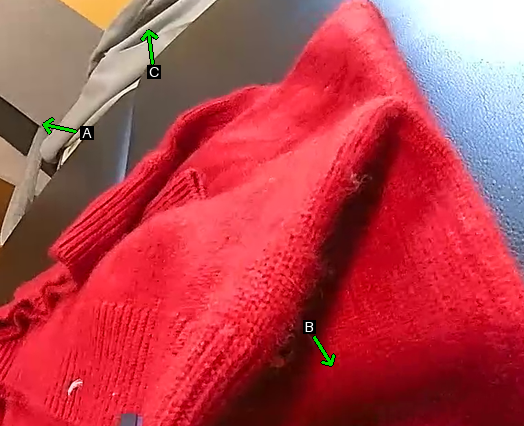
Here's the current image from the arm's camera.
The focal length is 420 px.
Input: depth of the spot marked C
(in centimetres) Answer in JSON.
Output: {"answer_cm": 84.9}
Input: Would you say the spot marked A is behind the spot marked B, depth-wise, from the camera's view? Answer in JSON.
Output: {"answer": true}
